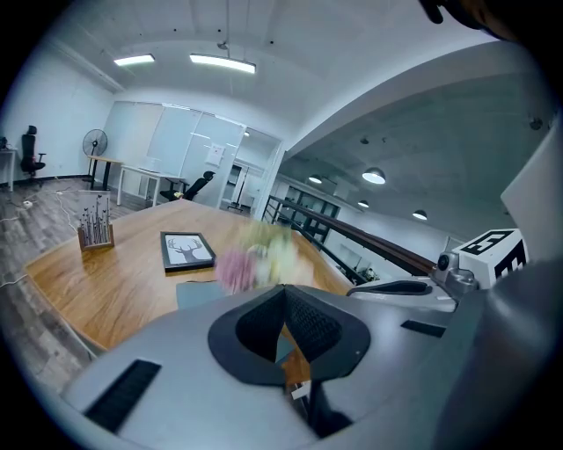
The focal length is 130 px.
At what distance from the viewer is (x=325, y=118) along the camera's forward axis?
1507 millimetres

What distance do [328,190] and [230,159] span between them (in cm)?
411.5

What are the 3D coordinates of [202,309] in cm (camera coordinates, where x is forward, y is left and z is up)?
(6.7, 4.9, -5.5)

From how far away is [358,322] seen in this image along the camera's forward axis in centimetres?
5.4

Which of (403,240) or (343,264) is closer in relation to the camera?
(343,264)

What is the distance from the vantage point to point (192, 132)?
2.41m

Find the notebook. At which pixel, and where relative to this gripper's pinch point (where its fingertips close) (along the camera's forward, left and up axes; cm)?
[198,291], offset (13.2, 18.8, -9.8)

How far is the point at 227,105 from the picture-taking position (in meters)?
2.45

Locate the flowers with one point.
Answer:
(256,261)

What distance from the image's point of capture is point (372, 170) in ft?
7.62

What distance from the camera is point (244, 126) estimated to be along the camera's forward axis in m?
2.73

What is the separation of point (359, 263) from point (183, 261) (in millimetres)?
6240

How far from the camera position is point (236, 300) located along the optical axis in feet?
0.27

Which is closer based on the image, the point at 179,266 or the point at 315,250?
the point at 179,266

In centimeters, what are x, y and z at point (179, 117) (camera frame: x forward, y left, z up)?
(220.5, 244.7, 251.3)

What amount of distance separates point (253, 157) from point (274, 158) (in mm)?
852

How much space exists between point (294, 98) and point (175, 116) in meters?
2.96

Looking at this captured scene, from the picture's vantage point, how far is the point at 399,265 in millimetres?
438
